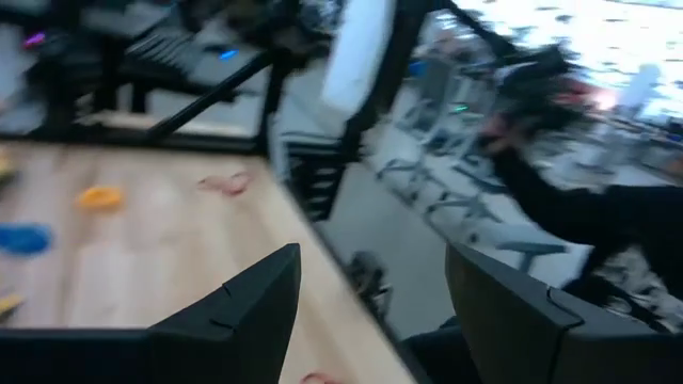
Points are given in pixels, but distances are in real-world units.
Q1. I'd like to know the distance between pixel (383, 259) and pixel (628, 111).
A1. 193.4 centimeters

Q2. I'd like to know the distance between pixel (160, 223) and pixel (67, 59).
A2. 30.9 centimeters

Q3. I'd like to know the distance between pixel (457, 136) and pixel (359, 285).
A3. 255.8 centimeters

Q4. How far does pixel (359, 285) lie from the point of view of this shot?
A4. 46.5 centimeters

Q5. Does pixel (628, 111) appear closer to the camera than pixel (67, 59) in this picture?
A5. no

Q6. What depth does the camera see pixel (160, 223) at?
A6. 48.8 centimeters

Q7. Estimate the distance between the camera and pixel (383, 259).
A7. 205.6 centimeters

